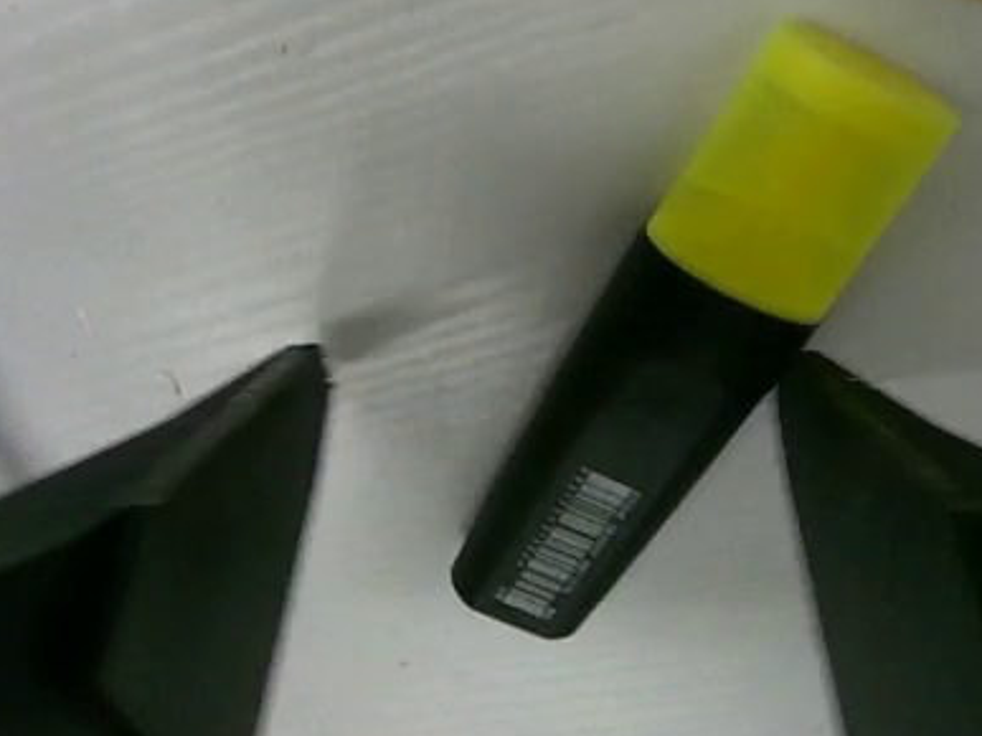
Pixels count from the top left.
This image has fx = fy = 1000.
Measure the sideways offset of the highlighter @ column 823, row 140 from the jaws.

Best guess: 3.3 centimeters to the right.

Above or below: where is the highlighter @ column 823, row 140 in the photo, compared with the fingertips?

The highlighter @ column 823, row 140 appears above the fingertips in the photo.

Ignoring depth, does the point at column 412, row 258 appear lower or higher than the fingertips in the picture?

The point at column 412, row 258 is higher in the picture.

